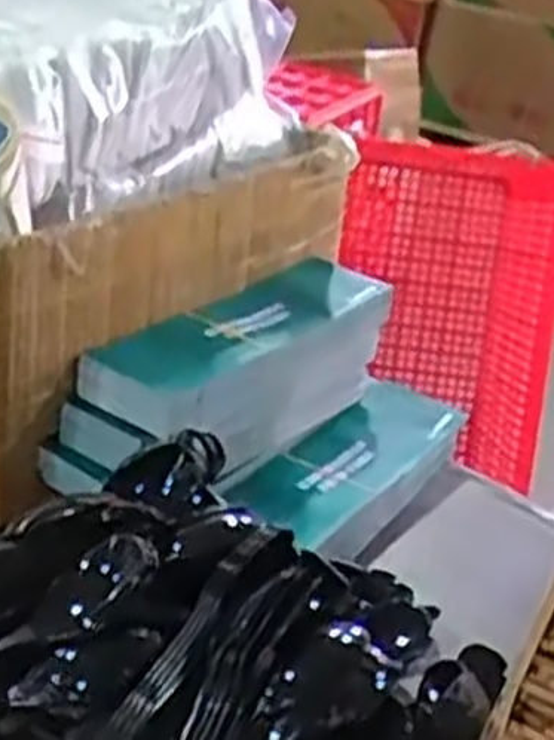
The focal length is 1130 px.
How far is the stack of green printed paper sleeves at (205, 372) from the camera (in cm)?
85.6
